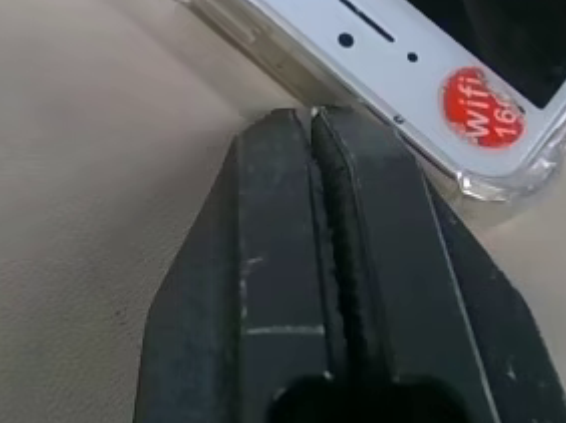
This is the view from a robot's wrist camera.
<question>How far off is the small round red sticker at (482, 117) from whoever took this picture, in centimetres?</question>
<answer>The small round red sticker at (482, 117) sits about 10.4 cm away.</answer>
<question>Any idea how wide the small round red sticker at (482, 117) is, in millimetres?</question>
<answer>Approximately 12 mm.</answer>
